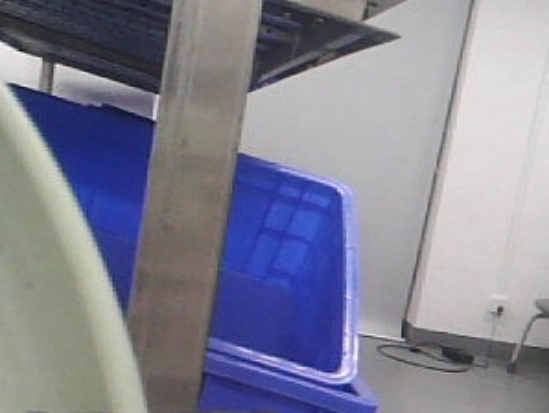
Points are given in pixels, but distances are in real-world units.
Q1. How much is the distance from point (111, 153) to point (328, 192)?
A1. 0.30m

Q2. How much is the distance from point (185, 231) to point (115, 118)?
A2. 0.64m

Q3. How much is the distance from point (85, 318) to point (196, 273)?
A3. 0.53m

Q4. Find out if point (328, 192) is farther than 0.7m from the camera
Yes or no?
A4. yes

Q5. i need the depth for point (115, 118)
A5. 1.25m

Q6. Along the viewing direction, how far away is point (262, 299)?
A6. 1.23m

